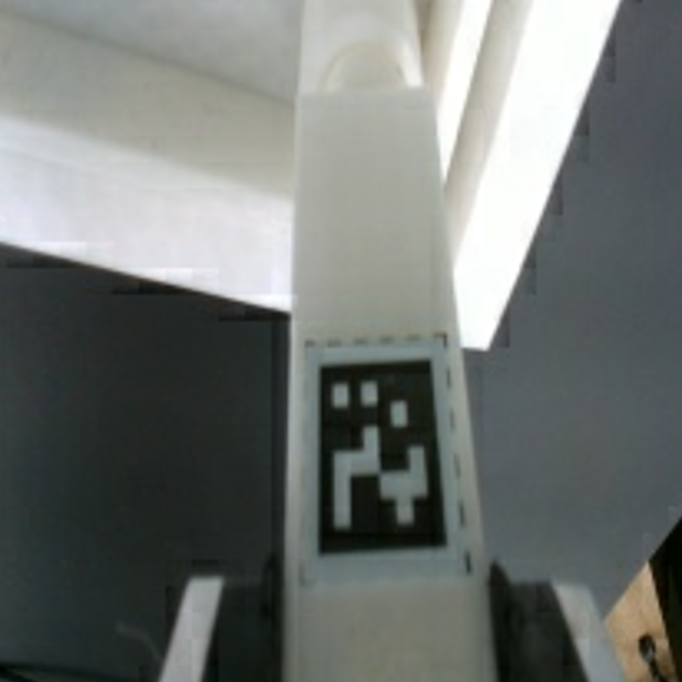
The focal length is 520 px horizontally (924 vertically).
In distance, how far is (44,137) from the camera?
0.143 metres

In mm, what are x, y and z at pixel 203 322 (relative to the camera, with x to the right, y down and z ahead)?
(-55, -4, 211)

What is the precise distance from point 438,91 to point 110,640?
11.57 inches

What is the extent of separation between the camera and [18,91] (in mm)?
144

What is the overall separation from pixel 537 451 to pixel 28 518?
0.257 m

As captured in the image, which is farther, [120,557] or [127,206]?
[120,557]

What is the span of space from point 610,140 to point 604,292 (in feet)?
0.141

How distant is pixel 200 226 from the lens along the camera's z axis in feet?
0.506

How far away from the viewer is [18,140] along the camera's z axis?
0.143m

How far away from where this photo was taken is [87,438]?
0.799 ft

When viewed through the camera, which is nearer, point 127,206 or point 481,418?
point 127,206

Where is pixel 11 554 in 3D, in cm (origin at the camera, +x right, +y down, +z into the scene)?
(-17.8, 6.5, 28.9)

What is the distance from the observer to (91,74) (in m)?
0.152

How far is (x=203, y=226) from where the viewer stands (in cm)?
15.4

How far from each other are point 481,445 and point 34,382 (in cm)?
19.9

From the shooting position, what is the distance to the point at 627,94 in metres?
0.166

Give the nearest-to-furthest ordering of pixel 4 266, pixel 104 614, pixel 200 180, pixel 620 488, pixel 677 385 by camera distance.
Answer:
pixel 200 180
pixel 4 266
pixel 677 385
pixel 620 488
pixel 104 614

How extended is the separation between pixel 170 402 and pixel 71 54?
101 millimetres

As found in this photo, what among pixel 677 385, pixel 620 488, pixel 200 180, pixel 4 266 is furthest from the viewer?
pixel 620 488

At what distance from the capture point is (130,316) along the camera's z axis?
209mm

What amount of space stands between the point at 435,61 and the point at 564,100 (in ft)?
0.114

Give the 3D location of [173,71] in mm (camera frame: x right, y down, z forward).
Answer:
(-50, -45, 159)

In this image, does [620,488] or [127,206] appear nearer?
[127,206]
